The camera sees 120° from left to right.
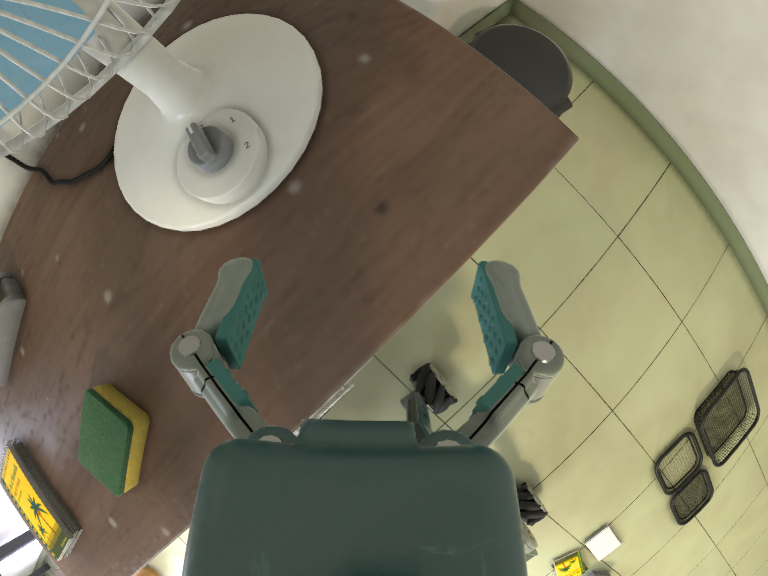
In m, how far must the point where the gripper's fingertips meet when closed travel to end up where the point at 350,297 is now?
0.140

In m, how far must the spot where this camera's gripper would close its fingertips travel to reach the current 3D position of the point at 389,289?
0.137

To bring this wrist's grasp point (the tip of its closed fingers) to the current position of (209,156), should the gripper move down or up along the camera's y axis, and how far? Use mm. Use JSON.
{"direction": "up", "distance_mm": 81}

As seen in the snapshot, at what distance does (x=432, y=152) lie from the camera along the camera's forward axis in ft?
0.833

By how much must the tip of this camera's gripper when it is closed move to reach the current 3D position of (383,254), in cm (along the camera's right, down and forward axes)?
(0.5, -1.9, 13.7)

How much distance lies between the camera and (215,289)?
104 mm

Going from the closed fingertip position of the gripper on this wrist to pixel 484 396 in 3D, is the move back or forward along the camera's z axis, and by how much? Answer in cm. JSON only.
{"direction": "back", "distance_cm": 4.1}

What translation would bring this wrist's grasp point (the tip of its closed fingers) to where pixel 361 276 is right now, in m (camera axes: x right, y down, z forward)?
(-0.011, -0.004, 0.138)

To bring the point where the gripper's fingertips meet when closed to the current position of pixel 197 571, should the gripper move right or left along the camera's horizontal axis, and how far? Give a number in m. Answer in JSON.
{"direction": "left", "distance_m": 0.023}

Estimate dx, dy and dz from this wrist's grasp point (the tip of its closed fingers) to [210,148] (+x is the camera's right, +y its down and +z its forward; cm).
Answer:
(-10.7, -8.6, 8.8)

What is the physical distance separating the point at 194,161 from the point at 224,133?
2.8cm

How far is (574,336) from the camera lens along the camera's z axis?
101.0 cm

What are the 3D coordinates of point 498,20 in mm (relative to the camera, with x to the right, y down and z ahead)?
(407, -952, 1022)

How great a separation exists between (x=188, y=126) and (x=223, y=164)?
0.037 meters

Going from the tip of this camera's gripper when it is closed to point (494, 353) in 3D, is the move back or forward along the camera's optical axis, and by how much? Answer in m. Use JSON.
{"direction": "back", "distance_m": 0.023}

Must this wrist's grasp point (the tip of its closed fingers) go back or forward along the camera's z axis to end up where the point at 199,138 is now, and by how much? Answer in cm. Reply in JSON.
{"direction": "forward", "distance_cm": 8.4}

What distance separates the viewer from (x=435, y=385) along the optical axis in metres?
0.923

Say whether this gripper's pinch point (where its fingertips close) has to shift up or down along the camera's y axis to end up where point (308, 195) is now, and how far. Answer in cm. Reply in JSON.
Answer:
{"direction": "up", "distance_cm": 6.4}

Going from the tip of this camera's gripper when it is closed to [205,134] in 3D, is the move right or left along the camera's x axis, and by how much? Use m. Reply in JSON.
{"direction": "left", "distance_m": 0.117}

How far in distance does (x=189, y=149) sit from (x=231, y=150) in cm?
3.0
